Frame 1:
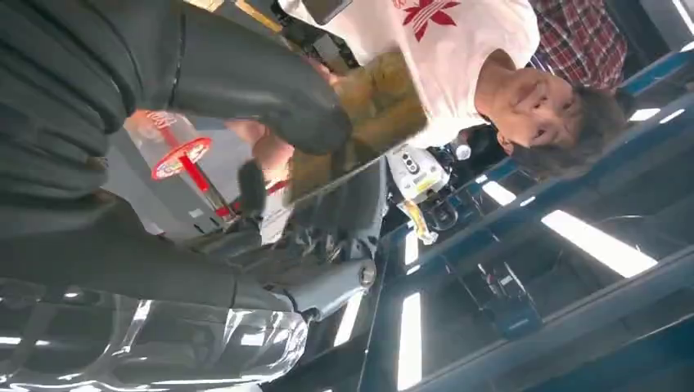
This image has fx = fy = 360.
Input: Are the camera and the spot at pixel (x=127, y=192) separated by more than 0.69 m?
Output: Yes
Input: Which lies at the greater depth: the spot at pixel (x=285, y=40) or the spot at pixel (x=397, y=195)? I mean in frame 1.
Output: The spot at pixel (x=285, y=40)
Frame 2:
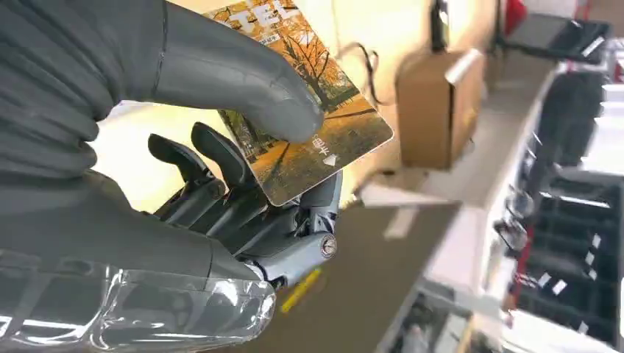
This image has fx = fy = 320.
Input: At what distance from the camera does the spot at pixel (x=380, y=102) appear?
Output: 0.68 m
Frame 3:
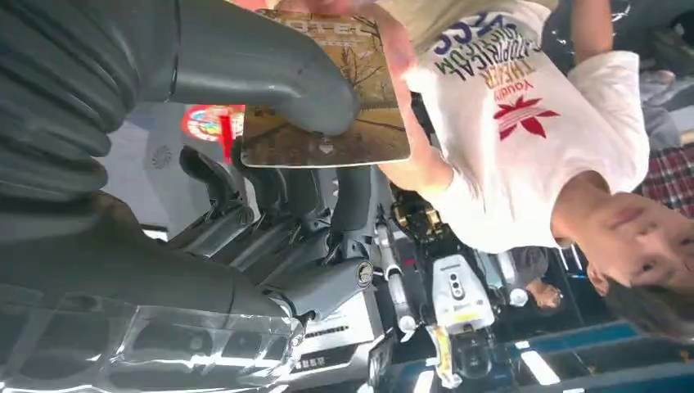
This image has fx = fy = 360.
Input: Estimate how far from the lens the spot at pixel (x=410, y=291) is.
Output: 1.95 m
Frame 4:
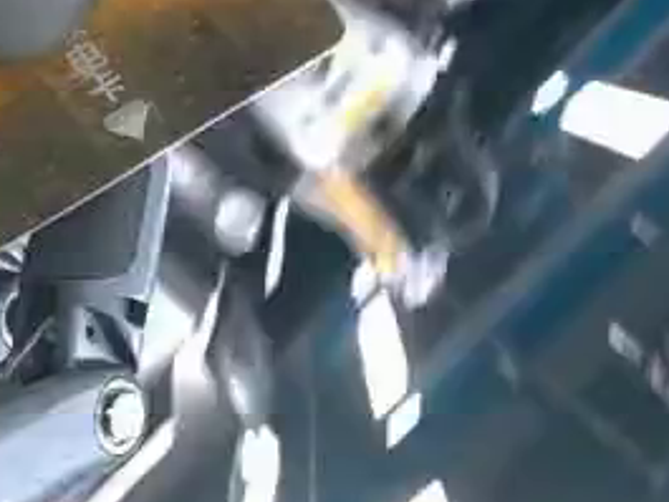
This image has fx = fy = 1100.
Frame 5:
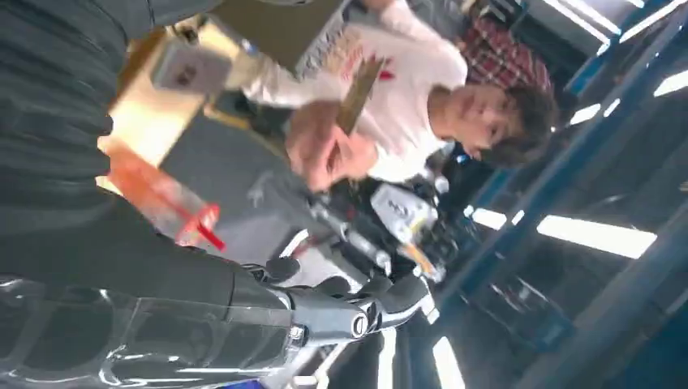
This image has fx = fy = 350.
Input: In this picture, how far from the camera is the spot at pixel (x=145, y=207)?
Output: 0.53 m
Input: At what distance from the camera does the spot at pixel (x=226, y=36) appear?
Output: 0.60 m
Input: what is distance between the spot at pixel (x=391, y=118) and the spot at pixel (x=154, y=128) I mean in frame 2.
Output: 0.53 m
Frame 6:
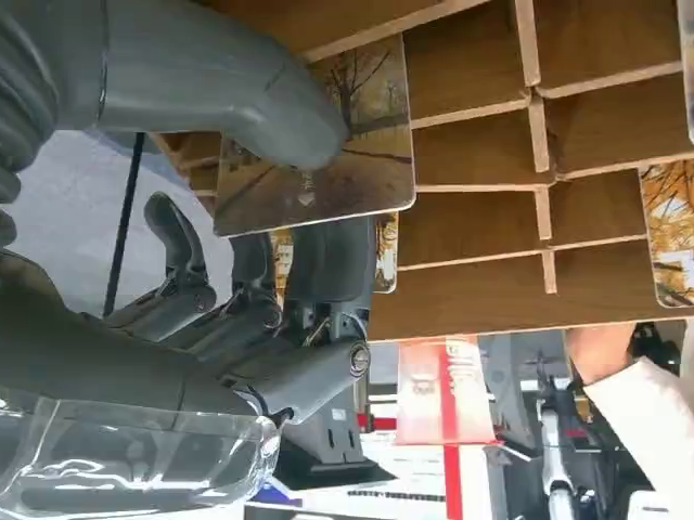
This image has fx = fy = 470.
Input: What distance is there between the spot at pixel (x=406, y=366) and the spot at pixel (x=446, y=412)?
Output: 0.05 m
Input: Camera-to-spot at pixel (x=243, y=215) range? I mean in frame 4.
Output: 2.03 m
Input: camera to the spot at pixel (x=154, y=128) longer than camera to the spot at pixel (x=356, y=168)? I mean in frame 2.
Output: No
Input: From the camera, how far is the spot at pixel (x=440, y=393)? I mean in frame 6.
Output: 0.38 m
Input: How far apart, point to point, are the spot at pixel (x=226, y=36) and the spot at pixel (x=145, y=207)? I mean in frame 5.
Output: 0.32 m
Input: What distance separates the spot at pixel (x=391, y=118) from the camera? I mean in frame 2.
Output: 0.73 m
